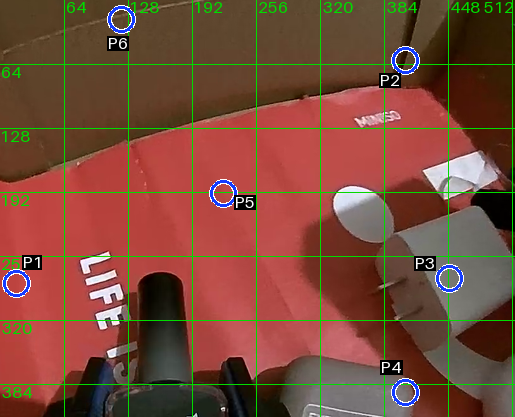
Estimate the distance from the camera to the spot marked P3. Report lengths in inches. Approx. 5.2 in
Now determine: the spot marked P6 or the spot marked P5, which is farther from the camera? The spot marked P5
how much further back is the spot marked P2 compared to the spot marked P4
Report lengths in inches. Approx. 4.5 in
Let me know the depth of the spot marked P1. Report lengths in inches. Approx. 5.0 in
